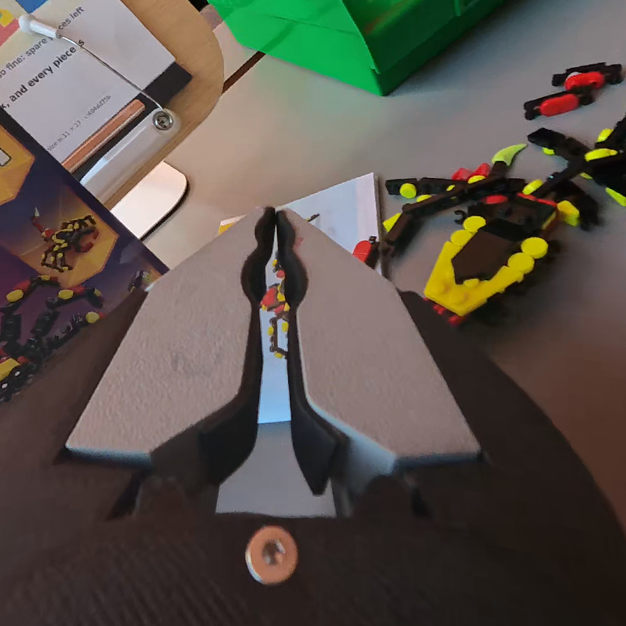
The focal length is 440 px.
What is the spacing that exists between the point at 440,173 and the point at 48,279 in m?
0.194

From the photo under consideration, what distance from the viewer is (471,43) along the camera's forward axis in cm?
27.2

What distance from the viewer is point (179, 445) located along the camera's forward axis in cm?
6.8

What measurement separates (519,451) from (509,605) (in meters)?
0.023

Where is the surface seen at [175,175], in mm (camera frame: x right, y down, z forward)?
(-112, -113, 330)

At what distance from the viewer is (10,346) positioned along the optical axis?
0.179 metres

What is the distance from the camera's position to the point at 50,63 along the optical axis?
8.58 inches

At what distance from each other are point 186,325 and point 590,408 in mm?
129

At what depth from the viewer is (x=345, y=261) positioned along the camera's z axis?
4.15 inches

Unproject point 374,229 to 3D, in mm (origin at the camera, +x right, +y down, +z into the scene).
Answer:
(29, -44, 216)

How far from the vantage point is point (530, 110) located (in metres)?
0.214

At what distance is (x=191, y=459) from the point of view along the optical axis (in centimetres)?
7.0

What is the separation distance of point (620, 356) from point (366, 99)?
0.220m

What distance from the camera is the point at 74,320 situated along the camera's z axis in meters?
0.194

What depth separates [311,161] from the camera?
275 millimetres

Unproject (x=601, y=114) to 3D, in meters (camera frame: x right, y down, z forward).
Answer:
(0.133, -0.095, 0.204)
